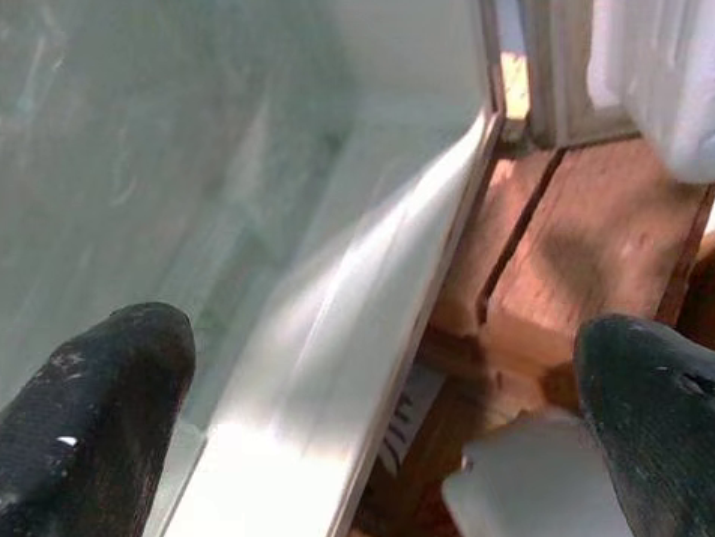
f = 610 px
the spot at pixel (56, 412) camera distance (mm): 63
distance the spot at pixel (565, 8) to the spot at pixel (478, 107) (mm): 83
front-most of the spot at pixel (137, 382), the spot at pixel (466, 54): spot at pixel (137, 382)
the spot at pixel (499, 197)/the spot at pixel (268, 327) closer to camera: spot at pixel (268, 327)
the spot at pixel (565, 8) depth (mm): 301
sensor-to-spot at pixel (478, 107) distance (mm): 373
real distance the spot at pixel (466, 54) to the spot at pixel (268, 327) (mm): 189
distance between the spot at pixel (56, 412) and the spot at pixel (137, 382) (mm): 13
